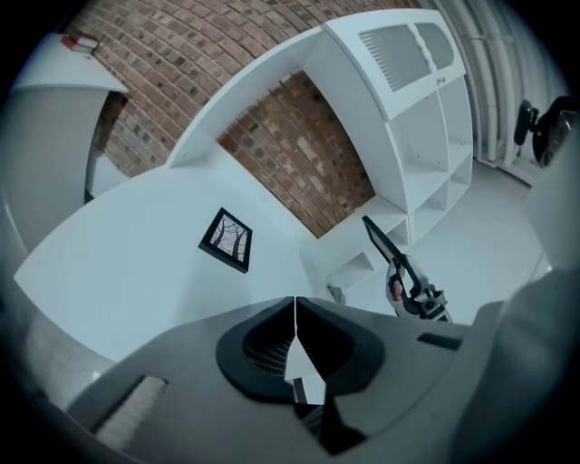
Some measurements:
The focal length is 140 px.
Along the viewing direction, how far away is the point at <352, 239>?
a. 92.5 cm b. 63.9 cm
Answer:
b
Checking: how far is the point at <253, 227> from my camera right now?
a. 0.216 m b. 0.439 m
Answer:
b
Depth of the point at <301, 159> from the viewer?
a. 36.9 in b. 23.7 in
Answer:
b
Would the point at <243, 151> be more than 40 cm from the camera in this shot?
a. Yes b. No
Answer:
a
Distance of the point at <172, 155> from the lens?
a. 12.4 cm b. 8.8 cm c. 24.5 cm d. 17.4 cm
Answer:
c
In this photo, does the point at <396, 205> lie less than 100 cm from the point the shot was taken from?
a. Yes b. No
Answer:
a
